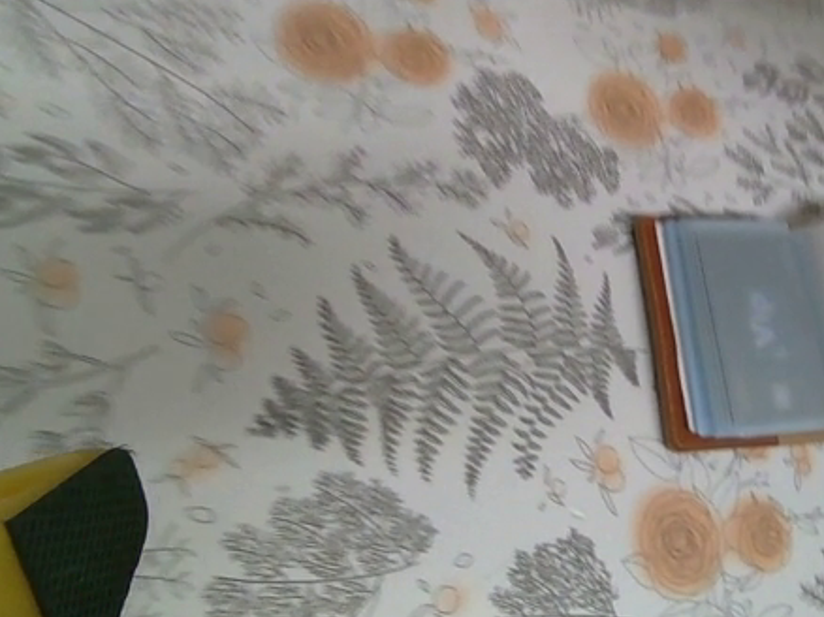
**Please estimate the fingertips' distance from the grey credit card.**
~25.9 cm

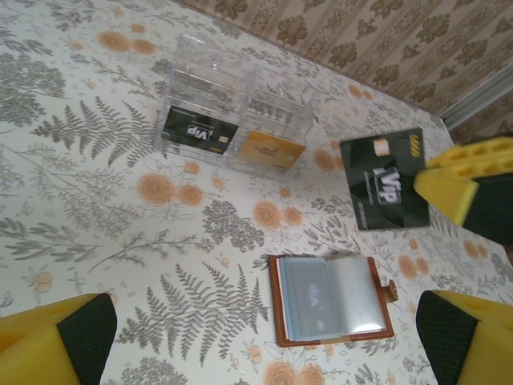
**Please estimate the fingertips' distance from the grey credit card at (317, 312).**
~30.2 cm

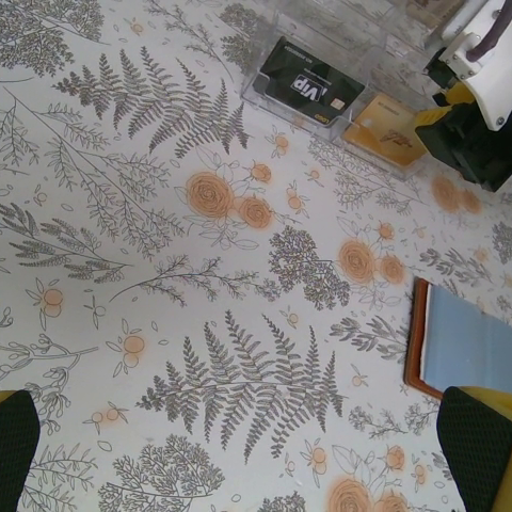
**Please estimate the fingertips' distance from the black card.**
~33.9 cm

